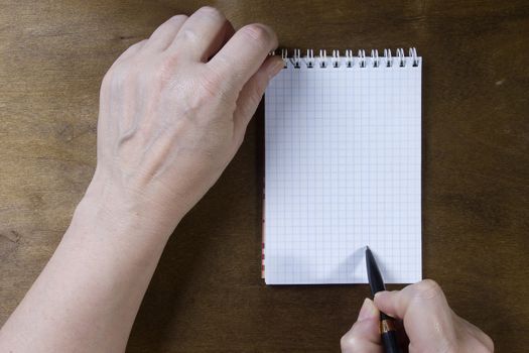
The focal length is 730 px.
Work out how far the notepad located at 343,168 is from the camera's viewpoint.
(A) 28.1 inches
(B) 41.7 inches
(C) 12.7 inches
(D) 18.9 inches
D

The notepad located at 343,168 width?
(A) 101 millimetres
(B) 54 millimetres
A

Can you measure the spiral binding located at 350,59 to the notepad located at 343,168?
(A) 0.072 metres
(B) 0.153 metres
A

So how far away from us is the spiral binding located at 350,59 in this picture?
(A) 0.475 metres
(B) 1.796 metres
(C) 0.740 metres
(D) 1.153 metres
A

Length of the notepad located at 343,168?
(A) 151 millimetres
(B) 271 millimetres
A

